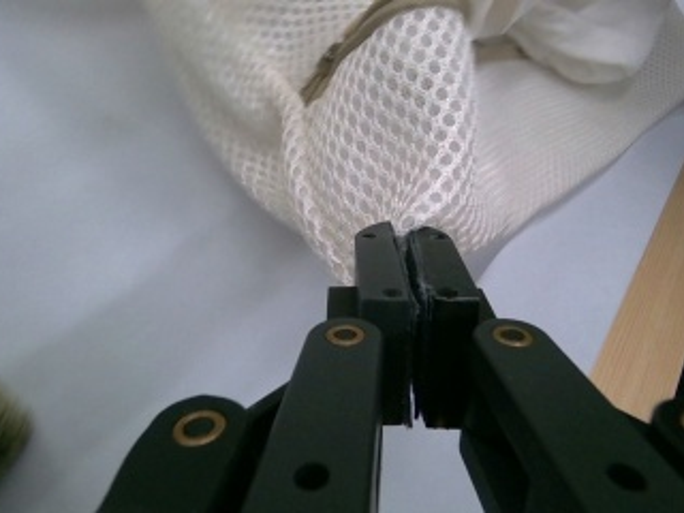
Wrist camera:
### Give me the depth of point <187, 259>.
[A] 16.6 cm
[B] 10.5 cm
[A]

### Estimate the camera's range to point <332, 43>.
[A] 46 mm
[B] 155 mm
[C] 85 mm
[B]

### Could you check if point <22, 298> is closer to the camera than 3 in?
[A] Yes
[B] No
[B]

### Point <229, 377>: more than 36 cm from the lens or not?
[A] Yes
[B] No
[B]

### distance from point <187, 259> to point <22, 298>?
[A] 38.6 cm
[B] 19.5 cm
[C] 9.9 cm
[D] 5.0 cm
[D]

